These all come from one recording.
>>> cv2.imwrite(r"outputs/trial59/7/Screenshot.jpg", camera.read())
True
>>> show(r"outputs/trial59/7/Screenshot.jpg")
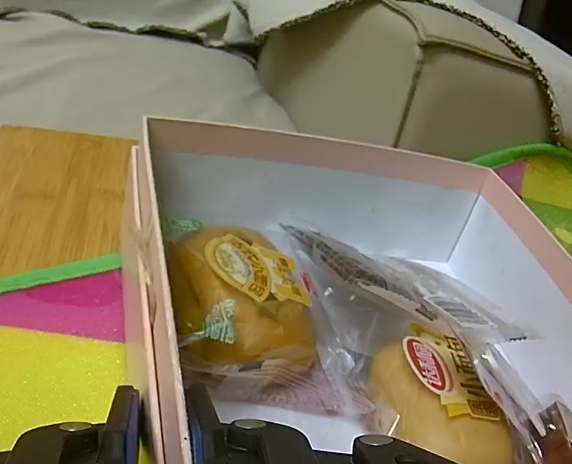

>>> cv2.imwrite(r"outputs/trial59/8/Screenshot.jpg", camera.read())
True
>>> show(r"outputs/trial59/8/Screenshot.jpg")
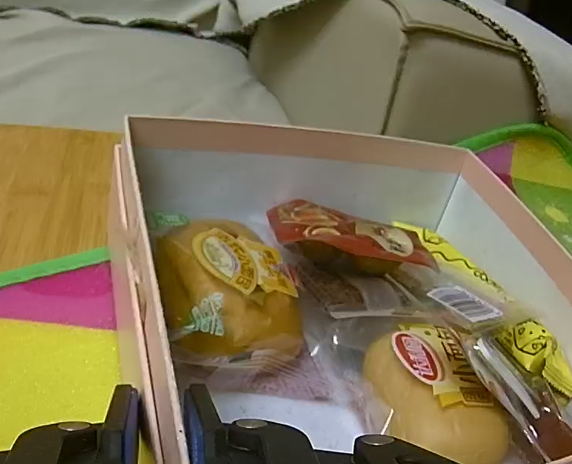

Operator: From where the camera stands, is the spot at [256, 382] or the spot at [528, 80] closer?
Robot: the spot at [256, 382]
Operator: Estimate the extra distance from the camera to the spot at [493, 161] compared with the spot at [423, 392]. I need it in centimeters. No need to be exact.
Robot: about 28 cm
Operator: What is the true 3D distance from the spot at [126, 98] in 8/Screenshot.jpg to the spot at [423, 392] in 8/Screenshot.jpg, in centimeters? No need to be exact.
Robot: about 52 cm
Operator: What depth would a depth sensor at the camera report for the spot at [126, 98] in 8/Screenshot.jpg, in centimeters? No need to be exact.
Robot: about 62 cm
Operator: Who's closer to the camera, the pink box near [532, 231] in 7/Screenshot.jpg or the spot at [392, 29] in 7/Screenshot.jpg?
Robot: the pink box near [532, 231] in 7/Screenshot.jpg
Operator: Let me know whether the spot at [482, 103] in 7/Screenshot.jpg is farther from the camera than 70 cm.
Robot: no
